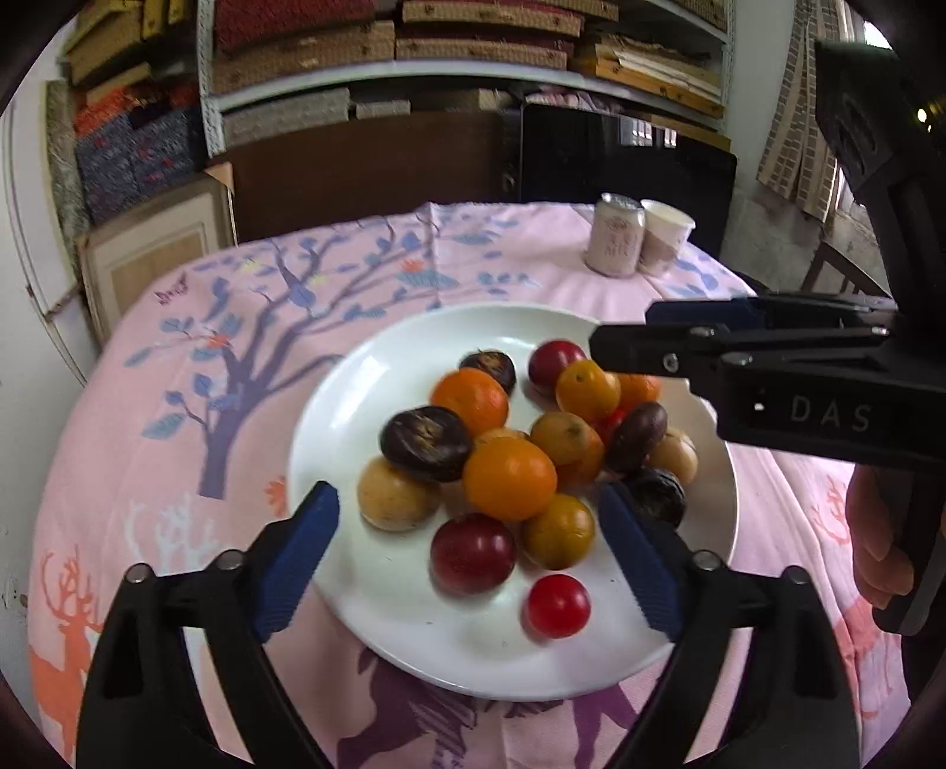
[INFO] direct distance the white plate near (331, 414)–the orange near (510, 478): 0.116 m
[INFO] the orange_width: 0.040 m
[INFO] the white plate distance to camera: 0.202 m
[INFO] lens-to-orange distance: 0.140 m
